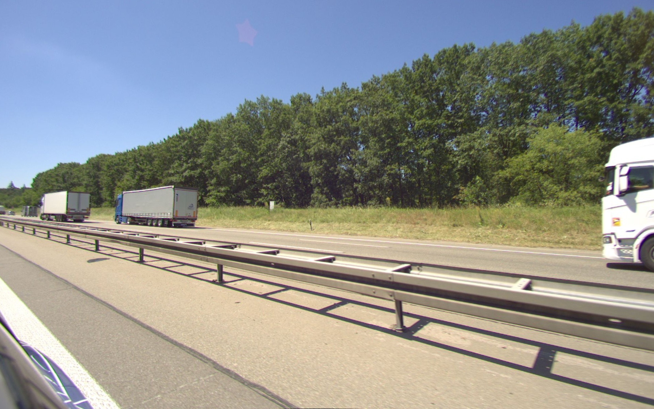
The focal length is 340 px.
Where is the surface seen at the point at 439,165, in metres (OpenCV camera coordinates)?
(15.63, -4.91, 45.00)

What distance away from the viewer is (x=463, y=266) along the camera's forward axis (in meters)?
10.2

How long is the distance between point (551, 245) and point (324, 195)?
34440 mm

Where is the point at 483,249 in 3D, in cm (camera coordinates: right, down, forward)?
(823, 227, 1729)

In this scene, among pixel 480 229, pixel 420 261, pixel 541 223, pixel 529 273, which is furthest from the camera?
pixel 480 229

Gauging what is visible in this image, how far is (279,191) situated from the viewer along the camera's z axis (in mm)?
60353

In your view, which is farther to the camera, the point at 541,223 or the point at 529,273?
the point at 541,223

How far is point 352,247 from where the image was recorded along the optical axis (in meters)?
16.7

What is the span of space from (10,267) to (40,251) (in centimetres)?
386

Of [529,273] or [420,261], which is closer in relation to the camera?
[529,273]

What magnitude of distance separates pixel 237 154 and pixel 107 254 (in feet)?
162

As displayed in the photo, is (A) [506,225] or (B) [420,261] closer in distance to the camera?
(B) [420,261]

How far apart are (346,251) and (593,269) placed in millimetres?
8172

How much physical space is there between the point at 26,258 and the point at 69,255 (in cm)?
112

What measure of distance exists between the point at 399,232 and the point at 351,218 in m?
6.09

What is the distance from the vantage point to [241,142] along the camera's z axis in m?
67.3

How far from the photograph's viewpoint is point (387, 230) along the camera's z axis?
26637 millimetres

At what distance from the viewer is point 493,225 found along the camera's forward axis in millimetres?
22419

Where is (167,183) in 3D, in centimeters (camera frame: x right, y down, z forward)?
(-3526, -450, 7761)

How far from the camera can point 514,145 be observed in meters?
37.5

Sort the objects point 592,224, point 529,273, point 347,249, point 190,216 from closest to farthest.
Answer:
point 529,273, point 347,249, point 592,224, point 190,216

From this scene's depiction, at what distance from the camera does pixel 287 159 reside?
5556 centimetres

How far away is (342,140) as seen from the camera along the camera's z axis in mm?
45730
